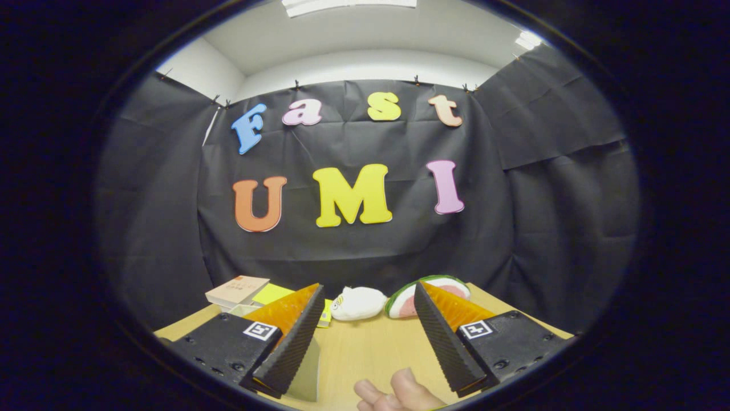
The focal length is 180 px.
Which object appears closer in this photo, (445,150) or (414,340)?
(414,340)

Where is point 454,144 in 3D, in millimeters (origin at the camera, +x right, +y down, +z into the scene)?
(448, -403, 851)

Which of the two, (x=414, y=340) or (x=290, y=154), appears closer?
(x=414, y=340)

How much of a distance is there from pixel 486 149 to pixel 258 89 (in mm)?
1599

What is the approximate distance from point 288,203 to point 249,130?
598 mm

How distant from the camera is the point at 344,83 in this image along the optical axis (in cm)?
86.0

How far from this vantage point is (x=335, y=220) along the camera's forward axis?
80.8cm

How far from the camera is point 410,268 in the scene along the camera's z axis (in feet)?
2.653

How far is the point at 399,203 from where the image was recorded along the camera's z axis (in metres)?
0.833

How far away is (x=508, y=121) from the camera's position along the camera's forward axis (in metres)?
0.673

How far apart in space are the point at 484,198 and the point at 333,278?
873 millimetres

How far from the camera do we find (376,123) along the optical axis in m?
0.861

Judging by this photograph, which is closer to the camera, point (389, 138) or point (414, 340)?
point (414, 340)

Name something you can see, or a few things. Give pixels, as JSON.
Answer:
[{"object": "wooden table", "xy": [365, 348]}]

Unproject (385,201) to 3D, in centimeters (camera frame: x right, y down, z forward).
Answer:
(6.9, -4.5, 82.9)

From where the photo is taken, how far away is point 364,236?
80.8 centimetres

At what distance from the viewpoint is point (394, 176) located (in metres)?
0.844

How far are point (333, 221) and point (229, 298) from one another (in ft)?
1.884
